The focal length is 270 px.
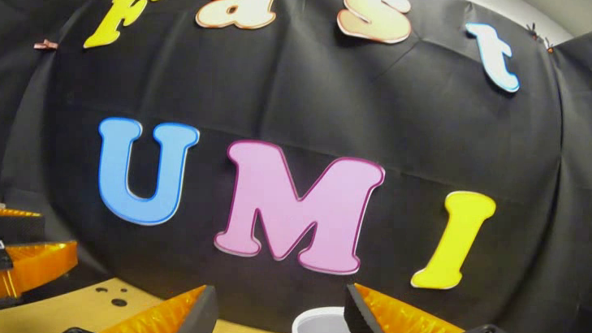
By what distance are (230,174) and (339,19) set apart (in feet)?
1.998

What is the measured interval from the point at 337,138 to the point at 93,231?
3.008 ft

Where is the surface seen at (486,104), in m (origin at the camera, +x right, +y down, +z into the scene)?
(0.557, -0.209, 0.586)

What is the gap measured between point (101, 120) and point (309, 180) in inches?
29.42

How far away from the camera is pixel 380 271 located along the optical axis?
59.8cm

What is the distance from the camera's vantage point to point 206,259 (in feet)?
2.203

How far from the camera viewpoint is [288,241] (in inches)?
24.66

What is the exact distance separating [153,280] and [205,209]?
0.384 metres

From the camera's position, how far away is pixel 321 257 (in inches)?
24.04

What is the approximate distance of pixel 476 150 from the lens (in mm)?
586

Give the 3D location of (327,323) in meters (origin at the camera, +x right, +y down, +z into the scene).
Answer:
(0.075, 0.381, 0.461)

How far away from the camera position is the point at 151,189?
0.664m

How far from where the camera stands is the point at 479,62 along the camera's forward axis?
59.4cm

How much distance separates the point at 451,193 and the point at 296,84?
520mm

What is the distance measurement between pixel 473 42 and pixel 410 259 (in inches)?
30.59

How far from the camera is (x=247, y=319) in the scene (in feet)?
2.212

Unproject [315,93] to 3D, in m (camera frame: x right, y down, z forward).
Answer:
(0.052, -0.212, 0.643)

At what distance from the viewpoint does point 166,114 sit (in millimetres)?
680
